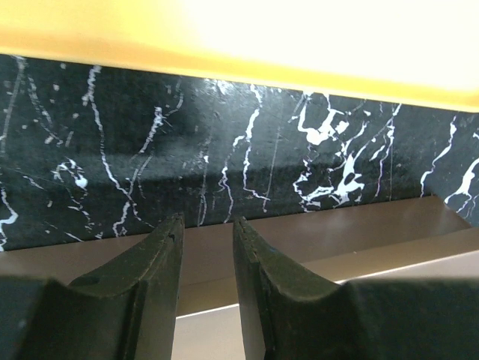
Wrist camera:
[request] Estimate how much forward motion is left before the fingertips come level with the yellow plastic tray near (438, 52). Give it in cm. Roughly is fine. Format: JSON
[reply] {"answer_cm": 7}
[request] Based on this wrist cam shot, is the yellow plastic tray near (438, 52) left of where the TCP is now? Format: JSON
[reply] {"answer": false}
